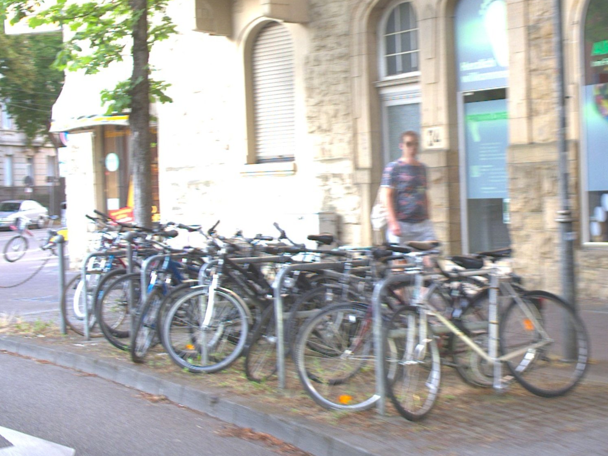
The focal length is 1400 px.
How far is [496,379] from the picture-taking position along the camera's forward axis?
873 centimetres

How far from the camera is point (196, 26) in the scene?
21.5 meters

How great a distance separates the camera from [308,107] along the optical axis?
19.5 metres

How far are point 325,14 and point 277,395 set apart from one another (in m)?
10.1

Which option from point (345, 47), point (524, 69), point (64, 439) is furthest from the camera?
point (345, 47)

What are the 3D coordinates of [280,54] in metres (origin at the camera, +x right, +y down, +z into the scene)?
(-0.34, -2.50, 20.23)

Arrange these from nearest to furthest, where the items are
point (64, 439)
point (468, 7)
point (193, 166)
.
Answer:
point (64, 439) < point (468, 7) < point (193, 166)

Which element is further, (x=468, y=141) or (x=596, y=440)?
(x=468, y=141)

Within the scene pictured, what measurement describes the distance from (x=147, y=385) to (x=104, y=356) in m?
1.51

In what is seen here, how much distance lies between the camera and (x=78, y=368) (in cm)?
1279

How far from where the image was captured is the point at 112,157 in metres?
23.4

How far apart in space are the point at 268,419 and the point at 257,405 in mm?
549

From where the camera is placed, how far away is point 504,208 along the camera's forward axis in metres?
17.6

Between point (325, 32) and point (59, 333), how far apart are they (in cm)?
653

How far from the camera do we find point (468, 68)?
55.2 ft

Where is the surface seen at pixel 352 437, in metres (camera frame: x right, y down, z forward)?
(0.28, 1.22, 8.19)

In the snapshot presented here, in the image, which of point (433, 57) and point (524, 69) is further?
point (433, 57)

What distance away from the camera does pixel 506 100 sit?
17609 millimetres

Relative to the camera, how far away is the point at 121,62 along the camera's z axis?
737 inches

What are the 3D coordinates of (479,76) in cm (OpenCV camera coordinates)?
(210, -180, 1670)

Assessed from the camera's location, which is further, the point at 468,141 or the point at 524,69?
the point at 468,141

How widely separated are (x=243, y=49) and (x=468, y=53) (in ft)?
15.5

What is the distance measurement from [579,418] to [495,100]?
914 cm
